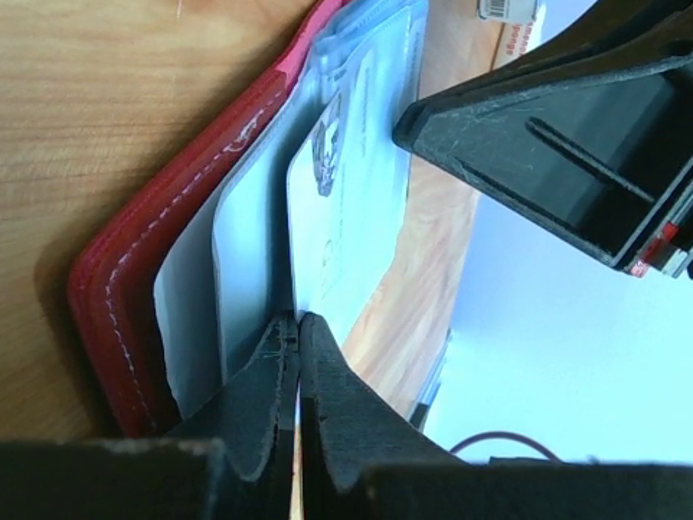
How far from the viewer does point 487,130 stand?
17.7 centimetres

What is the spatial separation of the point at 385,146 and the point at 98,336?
0.12 m

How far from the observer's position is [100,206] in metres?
0.08

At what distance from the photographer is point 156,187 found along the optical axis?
0.289 feet

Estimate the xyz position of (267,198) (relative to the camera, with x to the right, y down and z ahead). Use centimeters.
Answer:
(-1.5, -1.2, 11.6)

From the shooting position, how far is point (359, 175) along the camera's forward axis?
6.46 inches

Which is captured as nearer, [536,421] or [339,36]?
[339,36]

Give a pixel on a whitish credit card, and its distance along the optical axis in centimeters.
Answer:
[336,222], 15.4 centimeters

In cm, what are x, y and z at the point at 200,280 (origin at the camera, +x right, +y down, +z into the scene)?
(-2.4, 0.3, 9.9)

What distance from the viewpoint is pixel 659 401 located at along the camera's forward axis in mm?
759

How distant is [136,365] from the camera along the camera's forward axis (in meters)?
0.09

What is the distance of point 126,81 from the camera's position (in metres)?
0.08

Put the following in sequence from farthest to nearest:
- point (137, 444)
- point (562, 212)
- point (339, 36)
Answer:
point (562, 212) → point (339, 36) → point (137, 444)

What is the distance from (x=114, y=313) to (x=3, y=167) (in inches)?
0.97

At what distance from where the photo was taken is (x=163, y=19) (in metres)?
0.09

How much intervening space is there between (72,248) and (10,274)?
0.034ft

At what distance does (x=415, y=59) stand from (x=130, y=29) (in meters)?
0.13

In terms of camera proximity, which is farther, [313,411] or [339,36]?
[339,36]
